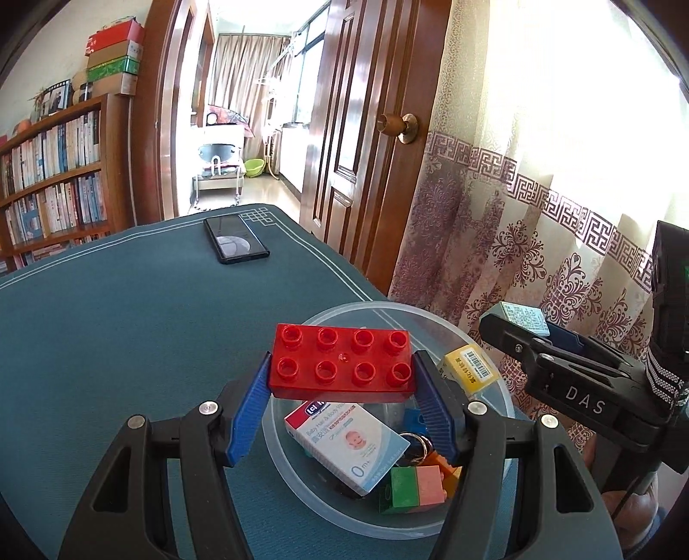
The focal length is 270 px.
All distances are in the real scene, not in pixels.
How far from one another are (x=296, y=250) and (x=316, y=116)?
977 millimetres

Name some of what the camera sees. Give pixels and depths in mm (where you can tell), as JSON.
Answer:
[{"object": "white baby-wash box", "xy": [347, 444], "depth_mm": 147}, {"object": "clear plastic bowl", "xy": [370, 308]}, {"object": "patterned curtain", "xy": [538, 216]}, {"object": "teal table cover", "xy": [129, 323], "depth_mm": 230}, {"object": "red eight-stud brick", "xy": [342, 364], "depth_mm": 107}, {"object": "wooden door", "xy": [366, 129], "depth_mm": 661}]

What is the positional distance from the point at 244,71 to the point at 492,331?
501.3 centimetres

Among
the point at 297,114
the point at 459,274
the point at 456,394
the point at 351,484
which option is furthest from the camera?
the point at 297,114

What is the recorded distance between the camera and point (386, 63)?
511 millimetres

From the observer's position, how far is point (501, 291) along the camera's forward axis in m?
0.490

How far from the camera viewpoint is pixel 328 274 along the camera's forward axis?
37.6cm

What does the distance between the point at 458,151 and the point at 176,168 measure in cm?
215.6

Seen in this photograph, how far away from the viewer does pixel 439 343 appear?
10.74 inches

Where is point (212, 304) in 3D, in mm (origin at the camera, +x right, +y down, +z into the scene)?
(-149, 19, 285)

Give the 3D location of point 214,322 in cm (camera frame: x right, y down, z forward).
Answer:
(-13.7, 3.7, 26.4)

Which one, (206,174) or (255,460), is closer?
(255,460)

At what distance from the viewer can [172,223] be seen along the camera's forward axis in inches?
16.66

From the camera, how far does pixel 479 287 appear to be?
49.8 cm

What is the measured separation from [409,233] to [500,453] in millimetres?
486

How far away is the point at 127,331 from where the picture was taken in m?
0.221

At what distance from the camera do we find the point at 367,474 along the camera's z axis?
131 mm

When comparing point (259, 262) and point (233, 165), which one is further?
point (233, 165)
